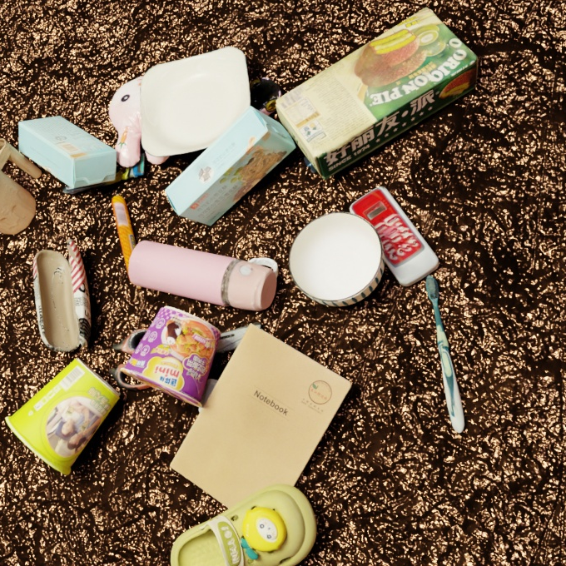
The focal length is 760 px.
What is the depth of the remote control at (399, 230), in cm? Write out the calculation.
Opposite edges: (365, 193), (424, 277)
Physical size parallel to the image plane ≈ 12.9 cm
Size in the image = √((424 - 365)² + (277 - 193)²) = 103 px
Distance = focal length × physical size / size in the image = 760 × 12.9 / 103 = 95.2 cm
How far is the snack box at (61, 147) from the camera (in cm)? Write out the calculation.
Opposite edges: (19, 121), (112, 179)
Physical size parallel to the image plane ≈ 16.7 cm
Size in the image = √((112 - 19)² + (179 - 121)²) = 110 px
Distance = focal length × physical size / size in the image = 760 × 16.7 / 110 = 115.4 cm
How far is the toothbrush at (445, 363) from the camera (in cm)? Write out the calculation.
Opposite edges: (430, 275), (459, 432)
Physical size parallel to the image plane ≈ 18.6 cm
Size in the image = √((459 - 430)² + (432 - 275)²) = 160 px
Distance = focal length × physical size / size in the image = 760 × 18.6 / 160 = 88.4 cm
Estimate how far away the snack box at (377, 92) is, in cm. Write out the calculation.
Opposite edges: (296, 143), (462, 42)
Physical size parallel to the image plane ≈ 25.5 cm
Size in the image = √((462 - 296)² + (143 - 42)²) = 194 px
Distance = focal length × physical size / size in the image = 760 × 25.5 / 194 = 99.9 cm
